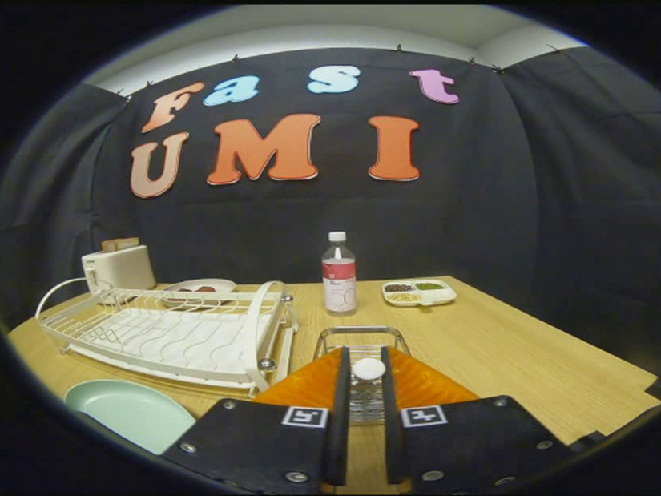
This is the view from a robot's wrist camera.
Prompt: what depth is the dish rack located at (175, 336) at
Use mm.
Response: 351 mm

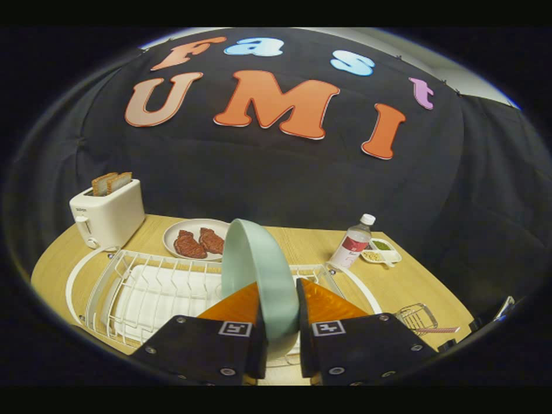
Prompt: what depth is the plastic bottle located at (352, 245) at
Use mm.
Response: 382 mm

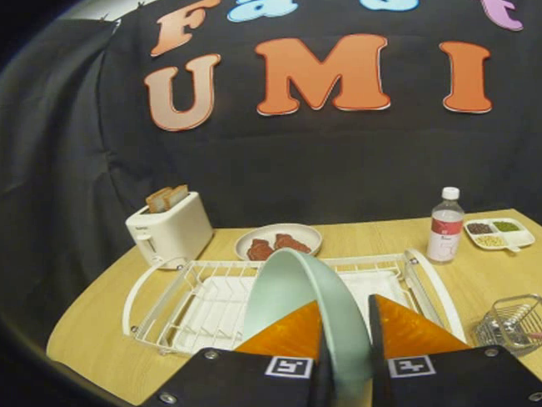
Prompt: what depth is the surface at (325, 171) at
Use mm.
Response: 709 mm

